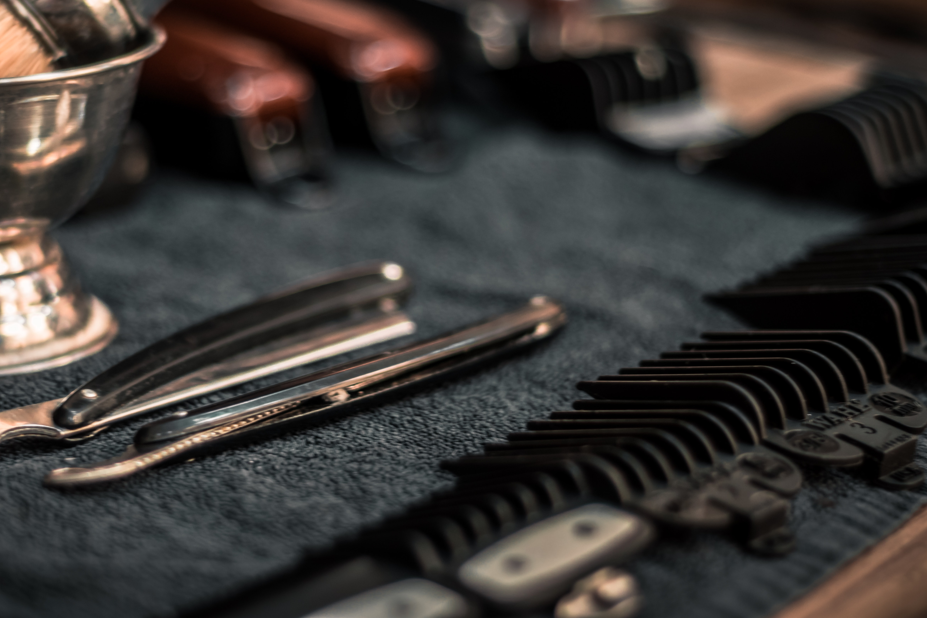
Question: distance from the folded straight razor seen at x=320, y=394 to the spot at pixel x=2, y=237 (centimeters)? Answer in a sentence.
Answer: Measured in 3D, the distance from the folded straight razor seen at x=320, y=394 to the spot at pixel x=2, y=237 is 8.5 cm.

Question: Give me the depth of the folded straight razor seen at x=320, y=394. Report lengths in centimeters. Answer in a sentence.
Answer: The camera's distance to the folded straight razor seen at x=320, y=394 comes out to 39.6 cm.

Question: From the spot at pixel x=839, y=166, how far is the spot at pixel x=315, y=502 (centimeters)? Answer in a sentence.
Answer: In the real scene, the spot at pixel x=839, y=166 and the spot at pixel x=315, y=502 are separated by 24.6 cm, point to point.

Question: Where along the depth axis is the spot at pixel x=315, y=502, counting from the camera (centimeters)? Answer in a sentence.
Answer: The picture puts the spot at pixel x=315, y=502 at a depth of 36.8 cm.

